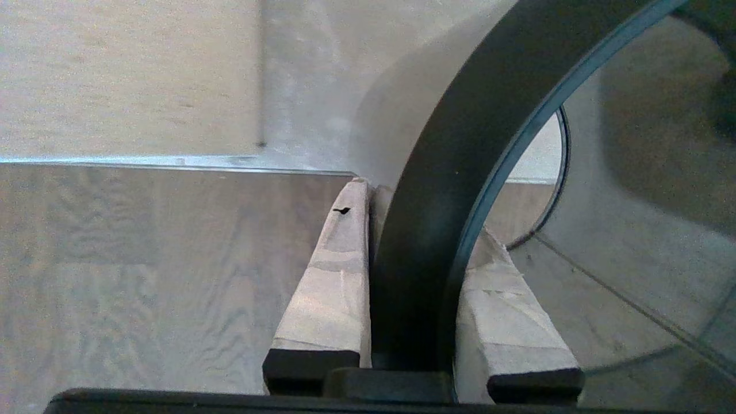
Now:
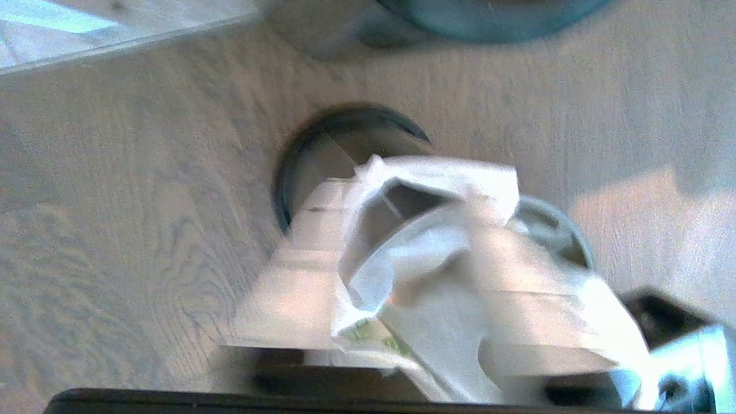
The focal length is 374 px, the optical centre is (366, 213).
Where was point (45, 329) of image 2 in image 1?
[91, 367]
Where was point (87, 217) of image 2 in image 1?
[169, 285]
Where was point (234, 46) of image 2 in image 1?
[333, 191]
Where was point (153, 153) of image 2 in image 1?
[240, 251]
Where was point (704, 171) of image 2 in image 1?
out of view
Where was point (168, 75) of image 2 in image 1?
[276, 198]
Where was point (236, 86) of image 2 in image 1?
[324, 220]
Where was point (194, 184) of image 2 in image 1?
[260, 285]
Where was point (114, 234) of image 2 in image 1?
[181, 305]
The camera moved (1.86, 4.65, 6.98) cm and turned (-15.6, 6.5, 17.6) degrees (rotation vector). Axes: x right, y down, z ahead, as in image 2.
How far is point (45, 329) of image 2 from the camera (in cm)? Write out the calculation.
Match in image 1: (91, 367)
Lens distortion: small
Without the rotation = (91, 367) rotated by (15.6, -6.5, -17.6) degrees = (98, 345)
Shift in x = 98 - 45 = 53 px
Pixels from centre = 98 - 366 = -268 px
Depth = (focal length * move right - pixels from centre * move ahead) / shift = (374 * 1.86 - (-268) * 6.98) / 53 = (695.64 - (-1870.64)) / 53 = 2566.28 / 53 = 48.4 cm
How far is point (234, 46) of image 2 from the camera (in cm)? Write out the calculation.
Match in image 1: (333, 191)
Lens distortion: small
Without the rotation = (333, 191) rotated by (15.6, -6.5, -17.6) degrees = (265, 104)
Shift in y = 104 - 46 = 58 px
Pixels from centre = 104 - 213 = -109 px
Depth = (focal length * move down - pixels from centre * move ahead) / shift = (374 * 4.65 - (-109) * 6.98) / 58 = (1739.1 - (-760.82)) / 58 = 2499.92 / 58 = 43.1 cm
